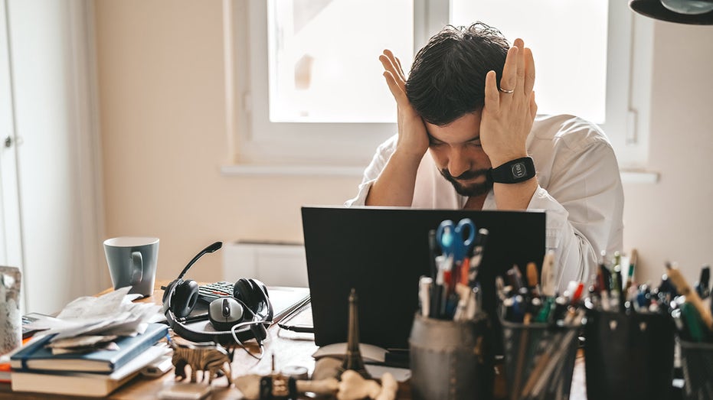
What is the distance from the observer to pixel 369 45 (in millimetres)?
2408

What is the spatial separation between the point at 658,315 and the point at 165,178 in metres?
2.05

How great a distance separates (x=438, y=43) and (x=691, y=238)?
1161 mm

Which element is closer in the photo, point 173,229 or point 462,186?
point 462,186

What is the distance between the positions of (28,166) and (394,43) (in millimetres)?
1288

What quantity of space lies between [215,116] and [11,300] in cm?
150

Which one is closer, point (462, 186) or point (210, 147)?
point (462, 186)

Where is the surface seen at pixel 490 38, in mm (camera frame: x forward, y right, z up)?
(1440, 280, 338)

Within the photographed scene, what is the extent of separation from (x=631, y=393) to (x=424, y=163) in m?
1.05

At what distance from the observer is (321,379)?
91cm

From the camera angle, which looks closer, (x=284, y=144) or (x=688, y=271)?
(x=688, y=271)

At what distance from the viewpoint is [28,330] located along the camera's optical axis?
3.80 feet

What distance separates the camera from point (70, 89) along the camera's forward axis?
2455mm

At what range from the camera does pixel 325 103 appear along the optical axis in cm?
248

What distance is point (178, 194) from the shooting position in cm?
254

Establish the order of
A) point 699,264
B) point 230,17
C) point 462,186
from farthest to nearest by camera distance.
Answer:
point 230,17
point 699,264
point 462,186

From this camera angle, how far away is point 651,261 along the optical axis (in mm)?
2139

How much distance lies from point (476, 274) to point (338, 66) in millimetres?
1700

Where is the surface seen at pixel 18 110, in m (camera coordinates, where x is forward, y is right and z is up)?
(2.22, -1.09, 0.29)

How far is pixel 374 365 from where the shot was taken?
965mm

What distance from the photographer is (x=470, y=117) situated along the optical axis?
1.40 metres

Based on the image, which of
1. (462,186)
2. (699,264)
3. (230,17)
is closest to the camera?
(462,186)

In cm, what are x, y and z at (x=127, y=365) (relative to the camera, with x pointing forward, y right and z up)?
(94, -31, -23)
